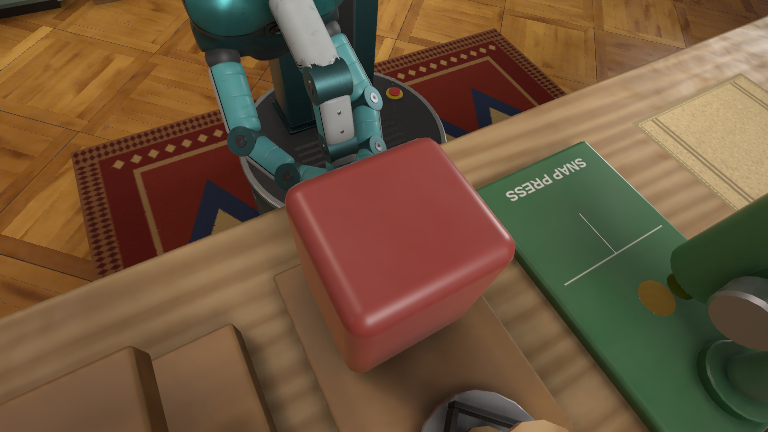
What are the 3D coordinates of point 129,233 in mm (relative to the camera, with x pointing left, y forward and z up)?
(708, 1042, -49)

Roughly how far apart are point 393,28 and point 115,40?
3.644 feet

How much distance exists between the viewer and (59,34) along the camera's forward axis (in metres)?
1.45

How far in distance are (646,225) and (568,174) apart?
5.9cm

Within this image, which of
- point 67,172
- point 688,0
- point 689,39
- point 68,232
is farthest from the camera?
point 688,0

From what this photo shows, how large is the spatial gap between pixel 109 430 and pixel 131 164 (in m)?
1.28

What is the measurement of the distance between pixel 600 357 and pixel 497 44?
168.7 centimetres

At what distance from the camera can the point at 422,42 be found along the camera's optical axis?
1.60 metres

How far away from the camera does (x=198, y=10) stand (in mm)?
184

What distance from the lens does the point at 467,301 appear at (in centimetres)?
15.9

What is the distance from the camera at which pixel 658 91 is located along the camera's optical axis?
13.47 inches

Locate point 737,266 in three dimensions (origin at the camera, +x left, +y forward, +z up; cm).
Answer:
(-15.1, 16.0, -2.2)

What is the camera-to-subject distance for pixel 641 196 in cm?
26.2

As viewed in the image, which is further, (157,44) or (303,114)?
(157,44)

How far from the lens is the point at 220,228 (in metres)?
1.07

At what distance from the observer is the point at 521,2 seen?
1829 mm

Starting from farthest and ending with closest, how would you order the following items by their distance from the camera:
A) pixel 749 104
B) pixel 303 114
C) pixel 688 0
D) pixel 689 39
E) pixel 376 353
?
1. pixel 688 0
2. pixel 689 39
3. pixel 303 114
4. pixel 749 104
5. pixel 376 353

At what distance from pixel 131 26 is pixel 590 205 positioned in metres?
1.87

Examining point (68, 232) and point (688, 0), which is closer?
point (68, 232)

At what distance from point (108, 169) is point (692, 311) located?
1394mm

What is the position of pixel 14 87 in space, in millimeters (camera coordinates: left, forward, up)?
(1276, 1293, 444)

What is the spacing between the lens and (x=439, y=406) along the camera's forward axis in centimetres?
17.3
